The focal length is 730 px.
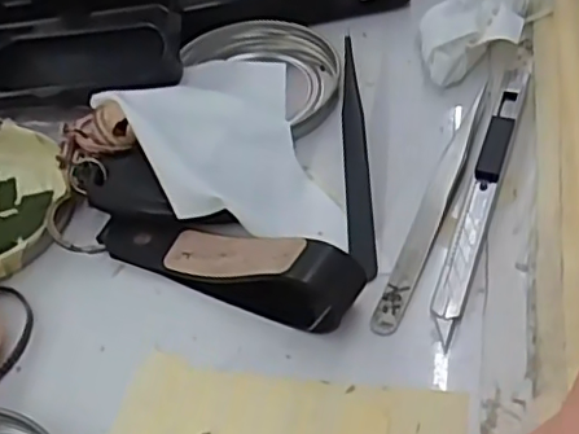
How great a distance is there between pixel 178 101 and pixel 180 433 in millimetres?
139

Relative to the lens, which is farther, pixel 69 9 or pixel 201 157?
pixel 69 9

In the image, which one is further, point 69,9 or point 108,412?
point 69,9

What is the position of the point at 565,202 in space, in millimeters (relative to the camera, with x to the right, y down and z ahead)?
(104, -5, 270)

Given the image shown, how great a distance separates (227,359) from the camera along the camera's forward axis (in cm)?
25.2

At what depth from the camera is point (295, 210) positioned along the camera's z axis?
0.286 meters

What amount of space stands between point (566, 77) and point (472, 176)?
78 millimetres

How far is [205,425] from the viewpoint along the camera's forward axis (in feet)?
0.781

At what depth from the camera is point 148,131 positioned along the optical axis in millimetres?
289

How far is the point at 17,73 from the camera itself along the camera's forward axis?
37.1cm

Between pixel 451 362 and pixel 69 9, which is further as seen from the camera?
pixel 69 9

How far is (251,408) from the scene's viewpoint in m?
0.239

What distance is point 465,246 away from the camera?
0.265m

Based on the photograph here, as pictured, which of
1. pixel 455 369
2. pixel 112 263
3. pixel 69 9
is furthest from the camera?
pixel 69 9

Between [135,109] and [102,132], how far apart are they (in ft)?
0.050

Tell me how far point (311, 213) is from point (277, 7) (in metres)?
0.121

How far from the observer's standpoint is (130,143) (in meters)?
0.293

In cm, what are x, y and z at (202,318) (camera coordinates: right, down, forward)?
(-3.0, 3.6, 26.6)

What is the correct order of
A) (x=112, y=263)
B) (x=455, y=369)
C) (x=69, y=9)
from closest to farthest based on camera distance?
(x=455, y=369) < (x=112, y=263) < (x=69, y=9)

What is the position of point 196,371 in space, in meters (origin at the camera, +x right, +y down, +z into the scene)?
(-0.031, 0.052, 0.252)

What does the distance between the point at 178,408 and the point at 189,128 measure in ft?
0.373

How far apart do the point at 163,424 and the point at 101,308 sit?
2.13 inches

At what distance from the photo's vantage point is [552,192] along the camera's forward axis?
27.5 cm
